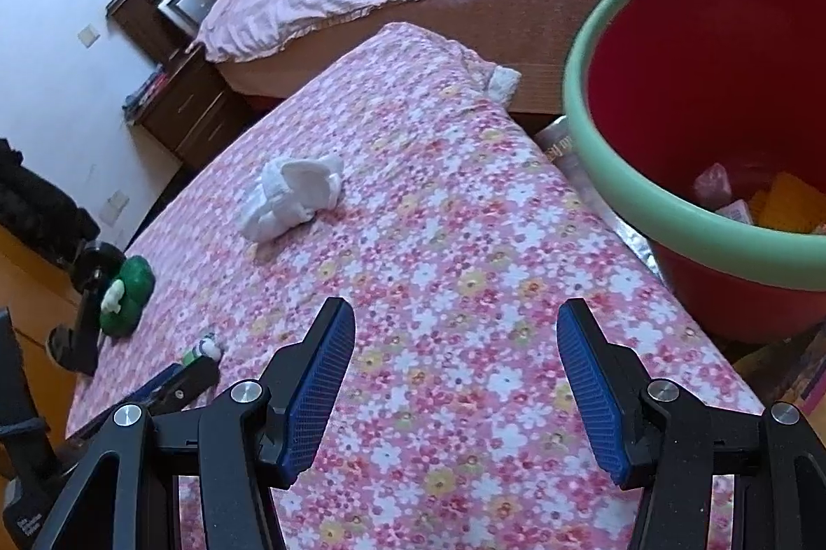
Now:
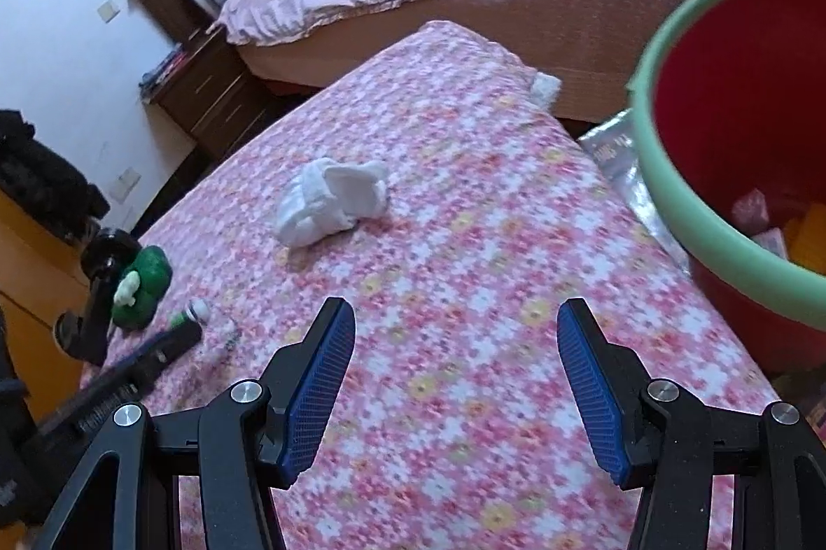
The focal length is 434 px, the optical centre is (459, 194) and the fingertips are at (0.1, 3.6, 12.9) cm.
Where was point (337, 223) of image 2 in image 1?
[296, 216]
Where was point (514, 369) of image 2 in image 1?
[452, 338]
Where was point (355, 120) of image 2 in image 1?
[317, 121]
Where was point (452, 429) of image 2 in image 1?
[398, 399]
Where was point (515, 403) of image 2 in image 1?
[453, 369]
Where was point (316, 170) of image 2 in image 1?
[274, 167]
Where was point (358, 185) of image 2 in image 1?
[313, 177]
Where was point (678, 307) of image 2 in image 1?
[610, 268]
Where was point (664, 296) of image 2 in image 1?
[595, 258]
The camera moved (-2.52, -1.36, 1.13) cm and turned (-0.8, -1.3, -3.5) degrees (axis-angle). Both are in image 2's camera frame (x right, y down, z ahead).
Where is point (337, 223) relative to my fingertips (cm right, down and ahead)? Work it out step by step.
In image 1: (296, 216)
Lens distortion: too large to triangulate
Depth by eye: about 25.7 cm
Right of the camera: about -7.5 cm
Down from the camera: about 1.8 cm
From the fingertips = (right, down, depth) - fingertips = (-7.5, 1.8, 25.7) - (0.1, 3.6, 12.9) = (-7.6, -1.8, 12.8) cm
Between the fingers? no
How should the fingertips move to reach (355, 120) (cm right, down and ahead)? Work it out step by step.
In image 1: (317, 121)
Lens distortion: too large to triangulate
Depth by eye: about 35.1 cm
Right of the camera: about -8.7 cm
Down from the camera: about -6.3 cm
From the fingertips = (right, down, depth) - fingertips = (-8.7, -6.3, 35.1) - (0.1, 3.6, 12.9) = (-8.8, -9.9, 22.2) cm
Between the fingers? no
